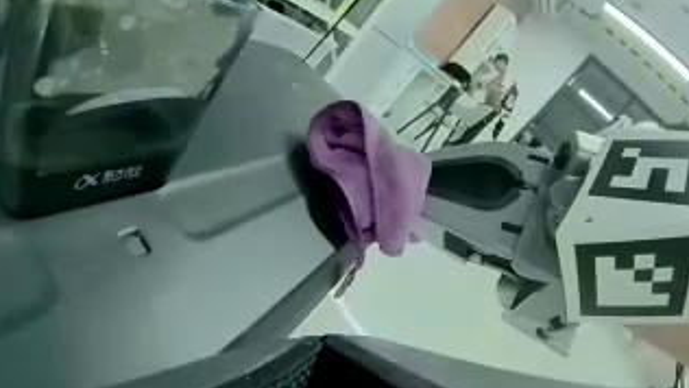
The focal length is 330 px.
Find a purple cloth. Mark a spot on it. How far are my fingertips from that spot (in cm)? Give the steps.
Where the fingertips would meet: pixel (336, 332), depth ~ 11.0 cm
Purple cloth: pixel (380, 177), depth ~ 19.5 cm
Ahead = object depth - fingertip depth = 19.5 - 11.0 = 8.5 cm
Right of the fingertips ~ 3.2 cm
Down from the fingertips ~ -5.5 cm
Total distance = sqrt(ahead**2 + right**2 + down**2) = sqrt(8.5**2 + 3.2**2 + (-5.5)**2) = 10.6 cm
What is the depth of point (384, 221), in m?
0.194
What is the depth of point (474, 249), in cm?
18.3
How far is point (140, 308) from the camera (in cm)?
9.9
